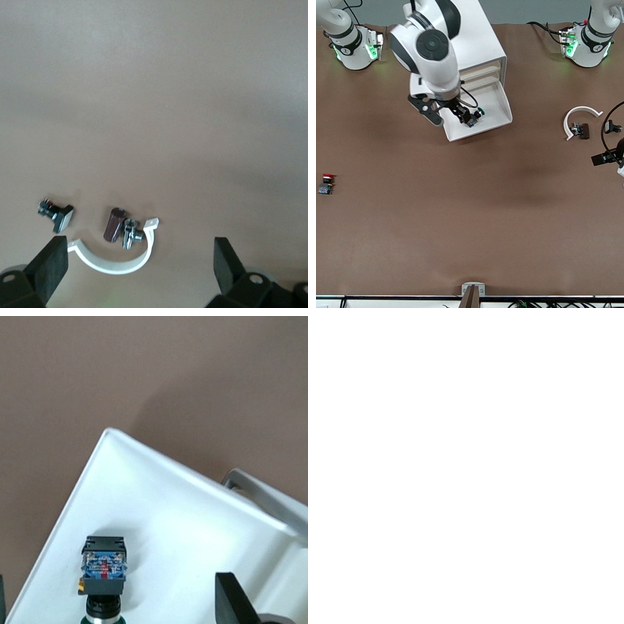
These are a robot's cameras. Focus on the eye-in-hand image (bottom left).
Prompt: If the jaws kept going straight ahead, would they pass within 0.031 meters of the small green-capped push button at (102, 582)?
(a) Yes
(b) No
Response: (b)

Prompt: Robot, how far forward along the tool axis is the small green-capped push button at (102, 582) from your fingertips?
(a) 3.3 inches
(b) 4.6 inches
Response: (b)

